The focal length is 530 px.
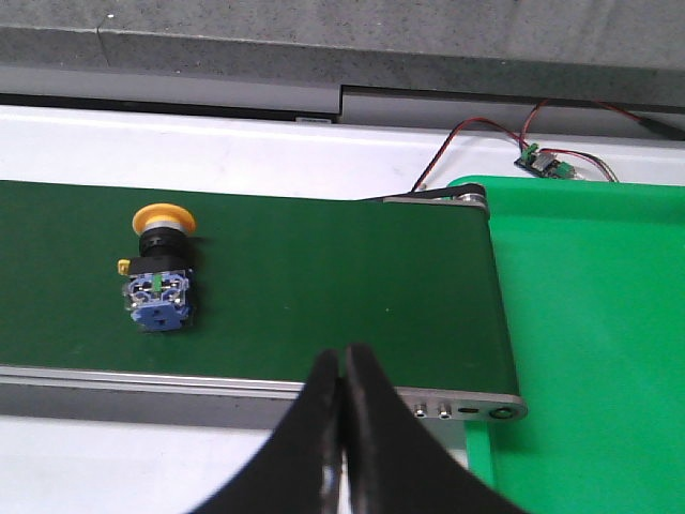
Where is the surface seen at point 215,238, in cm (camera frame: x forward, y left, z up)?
(36.3, 8.5, 0.4)

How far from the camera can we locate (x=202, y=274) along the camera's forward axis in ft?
1.124

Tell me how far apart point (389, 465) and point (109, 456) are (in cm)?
31.8

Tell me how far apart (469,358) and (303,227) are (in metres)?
0.143

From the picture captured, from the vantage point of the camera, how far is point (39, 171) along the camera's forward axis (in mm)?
491

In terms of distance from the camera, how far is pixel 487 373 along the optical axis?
11.93 inches

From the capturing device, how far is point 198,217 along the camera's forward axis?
1.227 feet

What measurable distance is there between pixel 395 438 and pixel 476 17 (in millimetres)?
540

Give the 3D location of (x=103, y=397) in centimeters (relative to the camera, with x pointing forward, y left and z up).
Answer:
(31.4, 13.9, -9.0)

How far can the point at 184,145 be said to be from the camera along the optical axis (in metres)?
0.526

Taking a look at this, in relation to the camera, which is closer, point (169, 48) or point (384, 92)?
point (169, 48)

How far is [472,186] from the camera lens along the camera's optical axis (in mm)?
405

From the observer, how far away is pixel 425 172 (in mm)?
498

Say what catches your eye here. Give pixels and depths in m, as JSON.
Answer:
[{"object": "button", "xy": [162, 269], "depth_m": 0.307}, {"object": "bright green tray", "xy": [598, 343], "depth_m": 0.393}]

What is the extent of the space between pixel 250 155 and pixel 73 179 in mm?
162

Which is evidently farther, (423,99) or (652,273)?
(423,99)

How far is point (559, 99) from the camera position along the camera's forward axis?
509mm

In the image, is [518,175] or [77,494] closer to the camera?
[77,494]
